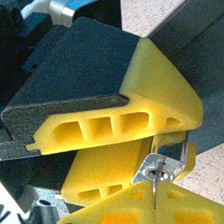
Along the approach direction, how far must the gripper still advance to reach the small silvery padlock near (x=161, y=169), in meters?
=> About 0.011m, forward only.
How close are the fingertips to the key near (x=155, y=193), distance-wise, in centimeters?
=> The fingertips are 1.4cm from the key near (x=155, y=193).
